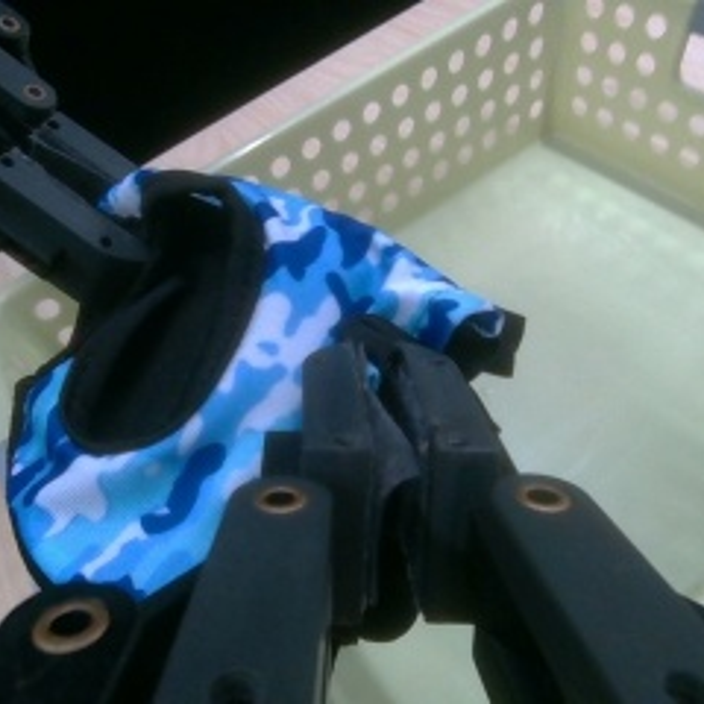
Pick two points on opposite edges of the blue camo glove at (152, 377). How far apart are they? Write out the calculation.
True size ~ 7.3 cm
Edge pixels: (10, 467), (382, 234)
Size in the image = sqrt((382 - 10)**2 + (467 - 234)**2) = 439 px
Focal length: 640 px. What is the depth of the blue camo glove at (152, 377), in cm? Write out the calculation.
Distance from the camera = focal length * true size / size in the image = 640 * 7.3 / 439 = 10.6 cm
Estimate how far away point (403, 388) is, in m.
0.09
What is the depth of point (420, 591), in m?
0.07
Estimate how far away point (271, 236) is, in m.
0.11
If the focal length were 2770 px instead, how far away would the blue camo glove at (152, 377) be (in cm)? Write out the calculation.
Distance from the camera = focal length * true size / size in the image = 2770 * 7.3 / 439 = 46.1 cm
